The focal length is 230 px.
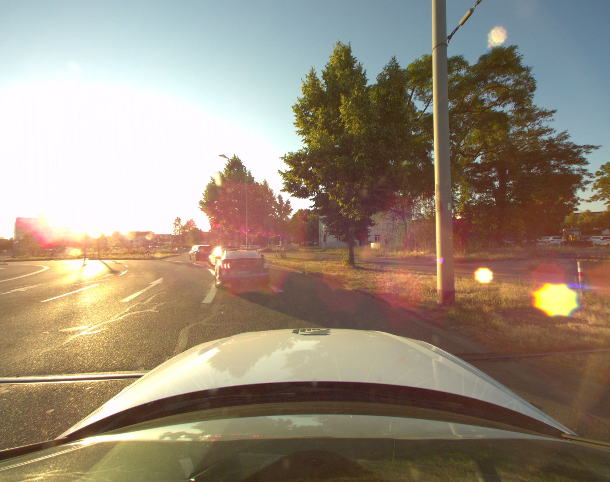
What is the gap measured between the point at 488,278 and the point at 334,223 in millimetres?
17369

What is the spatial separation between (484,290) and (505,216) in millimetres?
23369

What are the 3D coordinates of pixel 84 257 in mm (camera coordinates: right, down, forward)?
(-35825, 2687, 38261)

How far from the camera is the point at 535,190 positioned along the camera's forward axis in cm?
1847

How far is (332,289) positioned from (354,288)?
733 millimetres

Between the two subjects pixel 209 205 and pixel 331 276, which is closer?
pixel 331 276

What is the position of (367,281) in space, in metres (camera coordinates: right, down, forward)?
(2.04, 1.32, 7.58)

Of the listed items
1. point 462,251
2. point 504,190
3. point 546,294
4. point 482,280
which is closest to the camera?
point 546,294

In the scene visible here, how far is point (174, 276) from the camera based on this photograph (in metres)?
10.5

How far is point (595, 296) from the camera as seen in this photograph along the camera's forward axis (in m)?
4.91

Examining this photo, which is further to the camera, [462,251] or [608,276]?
[462,251]

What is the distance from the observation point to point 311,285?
7.72 meters

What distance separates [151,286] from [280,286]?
4477 mm

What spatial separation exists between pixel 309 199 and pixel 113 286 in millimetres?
10516

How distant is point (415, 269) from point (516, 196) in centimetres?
1617

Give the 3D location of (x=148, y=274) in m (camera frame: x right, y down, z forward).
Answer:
(-7.71, 1.62, 11.51)

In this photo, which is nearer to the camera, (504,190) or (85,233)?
(504,190)

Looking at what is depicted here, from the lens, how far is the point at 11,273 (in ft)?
41.1

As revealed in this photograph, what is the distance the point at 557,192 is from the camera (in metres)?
16.9

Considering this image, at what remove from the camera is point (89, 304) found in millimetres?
5738

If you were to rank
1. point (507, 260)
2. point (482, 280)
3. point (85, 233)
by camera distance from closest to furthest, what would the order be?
point (482, 280) < point (507, 260) < point (85, 233)

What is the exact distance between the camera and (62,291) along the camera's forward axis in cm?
733

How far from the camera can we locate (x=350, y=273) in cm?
941
